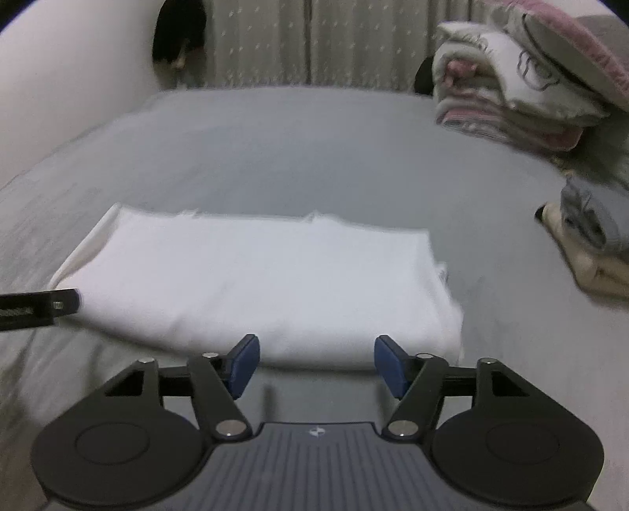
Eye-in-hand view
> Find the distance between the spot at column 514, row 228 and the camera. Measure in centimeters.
about 32.6 centimeters
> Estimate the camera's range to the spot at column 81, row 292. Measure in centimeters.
about 19.9 centimeters
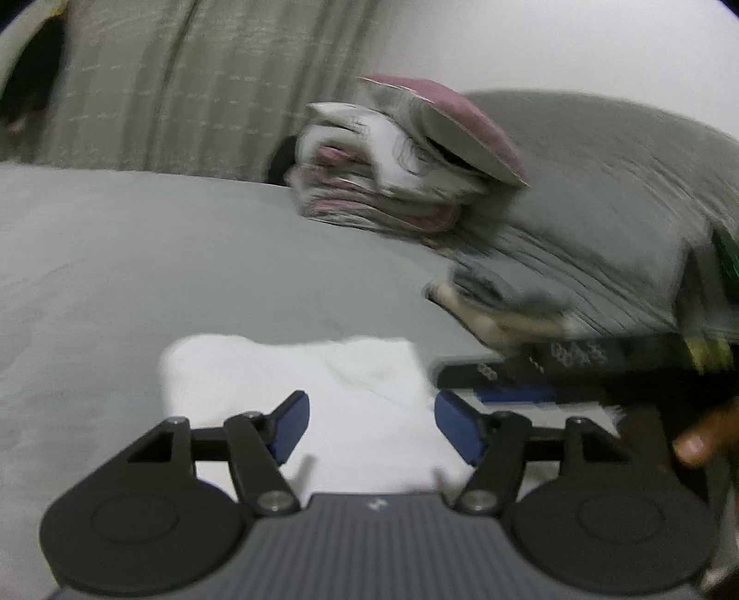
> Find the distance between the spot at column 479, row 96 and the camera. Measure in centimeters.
about 113.5 centimeters
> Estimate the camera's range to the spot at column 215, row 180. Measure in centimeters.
about 116.8 centimeters
